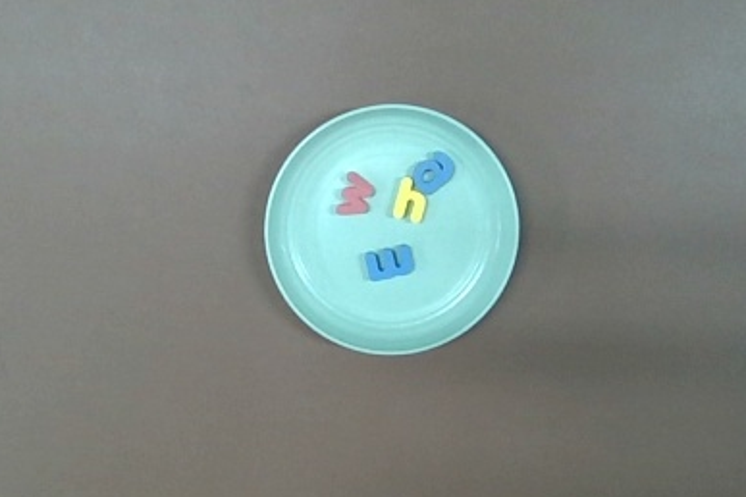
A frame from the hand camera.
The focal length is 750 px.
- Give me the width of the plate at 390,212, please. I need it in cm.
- ~20.0 centimetres
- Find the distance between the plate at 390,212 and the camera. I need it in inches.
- ~23.9 inches
